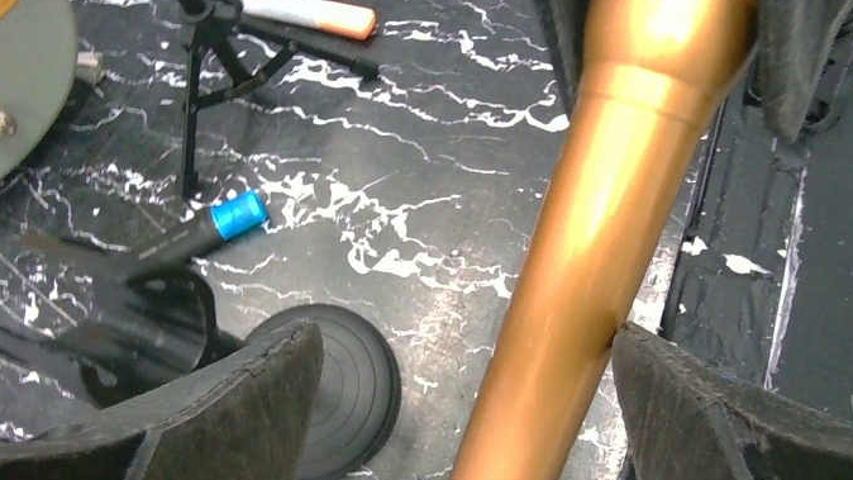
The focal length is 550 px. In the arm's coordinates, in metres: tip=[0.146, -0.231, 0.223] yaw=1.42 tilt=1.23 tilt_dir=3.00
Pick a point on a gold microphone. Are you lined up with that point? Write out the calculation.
Gold microphone: pixel (671, 8)
Spot straight below the gripper: (476, 405)
Offset right in the image ≈ 0.048 m
Offset up in the image ≈ 0.061 m
Image right, in the arm's axes = (cos(yaw), sin(yaw)) = (cos(1.42), sin(1.42)) = (0.150, 0.989)
Image up, in the arm's axes = (-sin(yaw), cos(yaw)) = (-0.989, 0.150)
Move = offset right * image right + offset up * image up = 0.048 * (0.150, 0.989) + 0.061 * (-0.989, 0.150) = (-0.053, 0.057) m
New position = tip + move = (0.146, -0.231) + (-0.053, 0.057) = (0.093, -0.174) m
Length of the move = sqrt((-0.053)^2 + 0.057^2) = 0.078 m
Lined up (within 0.02 m)? 0.078 >= 0.02, so no
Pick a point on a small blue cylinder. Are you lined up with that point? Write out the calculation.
Small blue cylinder: pixel (239, 214)
Spot straight below the gripper: (476, 405)
Offset right in the image ≈ -0.166 m
Offset up in the image ≈ 0.127 m
Image right, in the arm's axes = (cos(yaw), sin(yaw)) = (cos(1.42), sin(1.42)) = (0.150, 0.989)
Image up, in the arm's axes = (-sin(yaw), cos(yaw)) = (-0.989, 0.150)
Move = offset right * image right + offset up * image up = -0.166 * (0.150, 0.989) + 0.127 * (-0.989, 0.150) = (-0.151, -0.145) m
New position = tip + move = (0.146, -0.231) + (-0.151, -0.145) = (-0.005, -0.376) m
Length of the move = sqrt((-0.151)^2 + (-0.145)^2) = 0.209 m
Lined up (within 0.02 m)? 0.209 >= 0.02, so no
